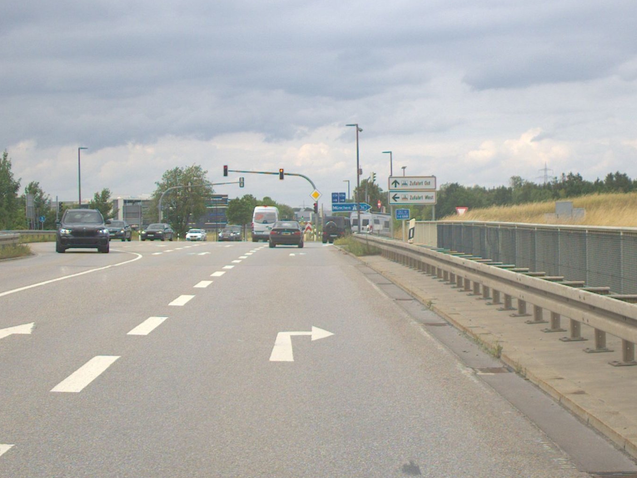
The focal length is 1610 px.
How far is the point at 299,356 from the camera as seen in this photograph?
56.2 ft

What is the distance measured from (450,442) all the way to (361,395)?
2.82 m

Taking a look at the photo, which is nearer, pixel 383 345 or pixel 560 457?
pixel 560 457

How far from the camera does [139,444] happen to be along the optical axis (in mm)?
10482

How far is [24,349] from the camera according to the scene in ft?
58.5

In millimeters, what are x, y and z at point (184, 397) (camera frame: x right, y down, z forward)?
(-1092, 1288, 13153)

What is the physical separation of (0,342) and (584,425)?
9.09 metres

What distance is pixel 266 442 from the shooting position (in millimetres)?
10662

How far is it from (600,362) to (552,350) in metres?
1.46

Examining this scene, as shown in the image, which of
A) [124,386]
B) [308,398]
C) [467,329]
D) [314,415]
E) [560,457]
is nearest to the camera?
[560,457]

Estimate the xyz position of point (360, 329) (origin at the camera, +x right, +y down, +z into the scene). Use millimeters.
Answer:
(548, 1187, 21210)

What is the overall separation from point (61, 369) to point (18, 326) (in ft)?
20.3

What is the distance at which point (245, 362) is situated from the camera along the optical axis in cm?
1639

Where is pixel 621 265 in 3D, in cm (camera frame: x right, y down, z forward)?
(370, 32, 1970)

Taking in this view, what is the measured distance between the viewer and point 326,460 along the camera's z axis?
32.8ft

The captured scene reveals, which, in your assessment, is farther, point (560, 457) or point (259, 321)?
point (259, 321)

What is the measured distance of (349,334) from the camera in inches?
801

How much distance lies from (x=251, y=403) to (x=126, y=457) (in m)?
2.82

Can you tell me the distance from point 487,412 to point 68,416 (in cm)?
318

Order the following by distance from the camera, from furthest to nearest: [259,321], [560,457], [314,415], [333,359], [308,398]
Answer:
1. [259,321]
2. [333,359]
3. [308,398]
4. [314,415]
5. [560,457]

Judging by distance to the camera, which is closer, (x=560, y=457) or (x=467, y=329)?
(x=560, y=457)

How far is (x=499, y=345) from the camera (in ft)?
57.8

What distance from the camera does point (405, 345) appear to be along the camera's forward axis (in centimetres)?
1855
